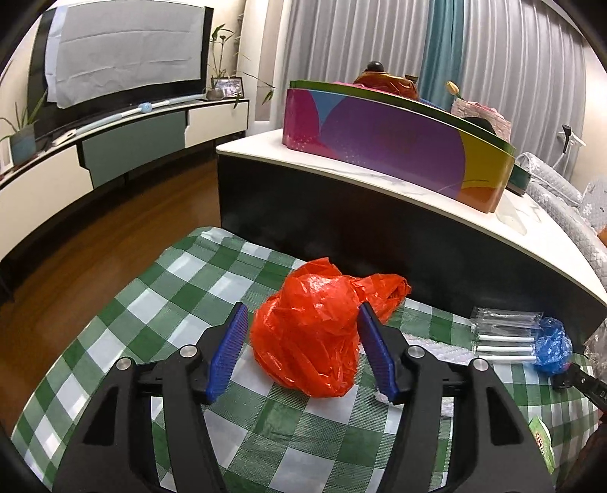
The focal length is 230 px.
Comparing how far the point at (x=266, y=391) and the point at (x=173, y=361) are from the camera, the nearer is the point at (x=173, y=361).
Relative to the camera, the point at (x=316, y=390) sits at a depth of 4.2 in.
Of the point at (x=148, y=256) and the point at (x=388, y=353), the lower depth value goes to the point at (x=388, y=353).
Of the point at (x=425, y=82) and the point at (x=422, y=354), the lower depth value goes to the point at (x=422, y=354).
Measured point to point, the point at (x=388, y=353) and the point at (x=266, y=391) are 4.0 in apart.
